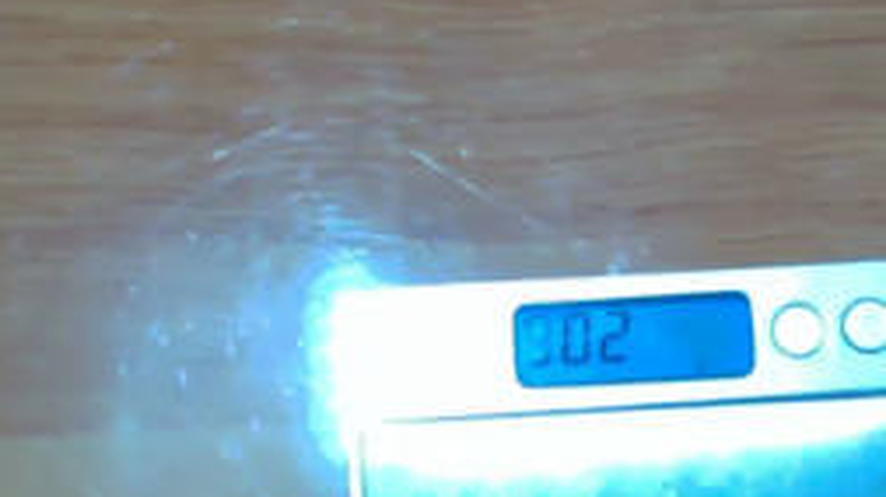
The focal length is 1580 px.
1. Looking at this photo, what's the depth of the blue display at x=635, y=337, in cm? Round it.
28 cm.
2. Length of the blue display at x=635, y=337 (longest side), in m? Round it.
0.04 m.
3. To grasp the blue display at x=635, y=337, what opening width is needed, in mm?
15 mm.
